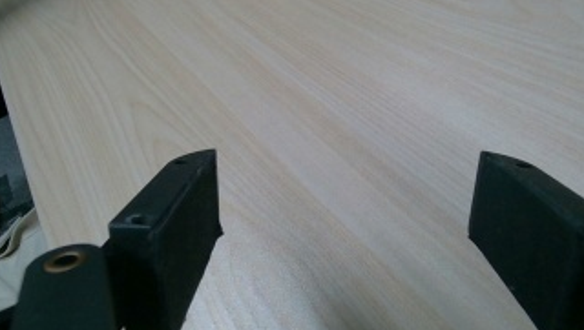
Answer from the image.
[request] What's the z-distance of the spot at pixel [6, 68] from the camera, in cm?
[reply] ~30 cm
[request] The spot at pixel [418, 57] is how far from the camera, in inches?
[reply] ~7 in
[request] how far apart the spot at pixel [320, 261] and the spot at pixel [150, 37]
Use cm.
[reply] ~20 cm
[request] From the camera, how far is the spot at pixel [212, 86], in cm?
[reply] ~21 cm
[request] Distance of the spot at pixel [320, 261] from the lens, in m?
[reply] ~0.14 m
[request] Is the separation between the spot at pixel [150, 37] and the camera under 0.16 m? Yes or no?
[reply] No
